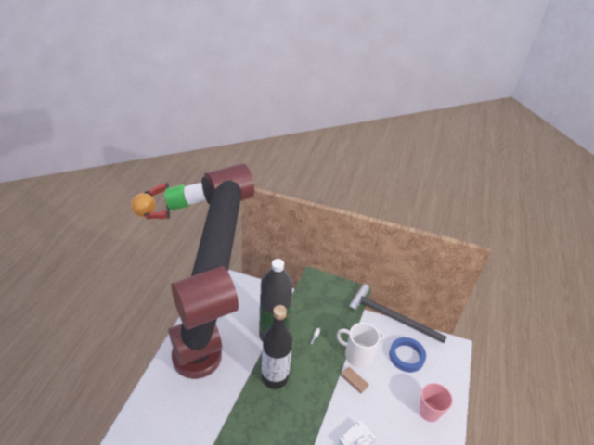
Question: What's the camera's distance to the block @ (x=355, y=380)? Report lengths in metres. Answer in a sentence.
Answer: From the lens, the block @ (x=355, y=380) is about 1.41 m away.

Question: Is the mug @ (x=363, y=338) nearer the camera than point (x=94, y=335) is? (Y/N)
Answer: Y

Question: How far does the camera sit from the cup @ (x=435, y=400)? Report lengths in metres. Answer in a sentence.
Answer: Measured from the camera, the cup @ (x=435, y=400) is 1.38 m away.

Question: Looking at this photo, what's the depth of point (x=290, y=254)? Report lengths in metres. Answer in a sentence.
Answer: Measured from the camera, point (x=290, y=254) is 2.00 m away.

